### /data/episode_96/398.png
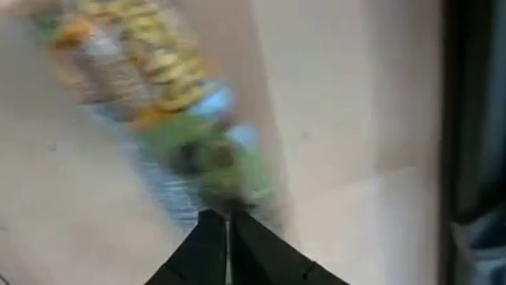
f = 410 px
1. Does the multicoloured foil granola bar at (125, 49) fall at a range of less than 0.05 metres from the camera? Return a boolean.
False
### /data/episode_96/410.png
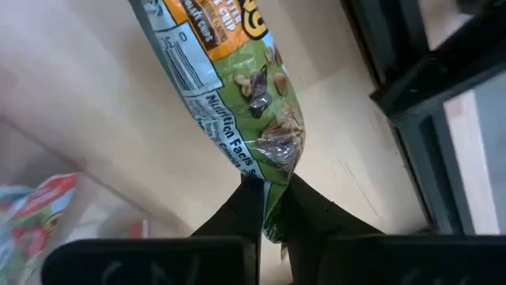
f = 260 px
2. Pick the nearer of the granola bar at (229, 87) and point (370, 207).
The granola bar at (229, 87)
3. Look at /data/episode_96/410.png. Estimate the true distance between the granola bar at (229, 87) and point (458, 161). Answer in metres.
Roughly 0.134 metres
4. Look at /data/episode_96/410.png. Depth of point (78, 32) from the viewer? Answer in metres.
Roughly 0.108 metres
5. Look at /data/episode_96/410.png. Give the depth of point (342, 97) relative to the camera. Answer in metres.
Roughly 0.129 metres
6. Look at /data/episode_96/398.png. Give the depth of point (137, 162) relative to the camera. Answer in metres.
Roughly 0.121 metres
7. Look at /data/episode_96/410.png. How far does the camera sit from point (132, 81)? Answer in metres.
Roughly 0.120 metres
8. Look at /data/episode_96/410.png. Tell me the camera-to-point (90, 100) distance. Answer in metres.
Roughly 0.123 metres
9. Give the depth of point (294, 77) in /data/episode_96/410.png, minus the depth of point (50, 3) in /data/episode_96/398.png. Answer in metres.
0.039 metres
